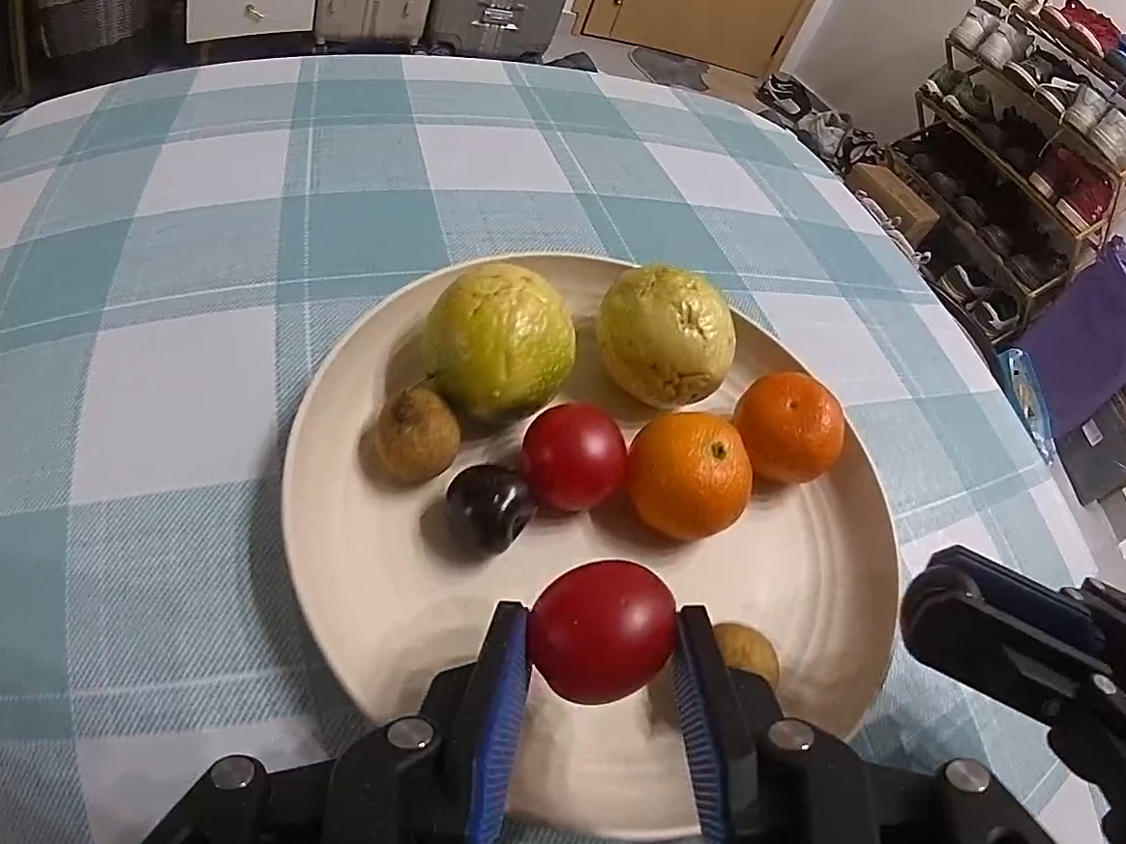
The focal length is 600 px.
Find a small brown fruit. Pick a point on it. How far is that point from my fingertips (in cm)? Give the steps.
Where the fingertips would meet: at (601, 621), depth ≈ 13.1 cm
Small brown fruit: at (413, 434), depth ≈ 15.8 cm
Forward = object depth - fingertip depth = 15.8 - 13.1 = 2.7 cm
Right of the fingertips ≈ -5.1 cm
Down from the fingertips ≈ -4.3 cm
Straight-line distance = √(forward² + right² + down²) = √(2.7² + (-5.1)² + (-4.3)²) = 7.2 cm
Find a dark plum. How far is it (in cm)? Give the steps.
Position in the image: (488, 507)
Edge pixels: (470, 466), (506, 549)
Apparent size = √((506 - 470)² + (549 - 466)²) = 90 px
Real size ≈ 2.5 cm
Depth = focal length · real size / apparent size = 600 · 2.5 / 90 = 16.7 cm
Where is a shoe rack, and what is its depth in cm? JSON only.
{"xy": [1044, 152], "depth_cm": 105.6}
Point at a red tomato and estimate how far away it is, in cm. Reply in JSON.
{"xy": [573, 456], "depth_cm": 16.8}
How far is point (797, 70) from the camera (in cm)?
202.5
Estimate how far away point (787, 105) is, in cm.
181.0
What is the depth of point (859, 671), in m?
0.168
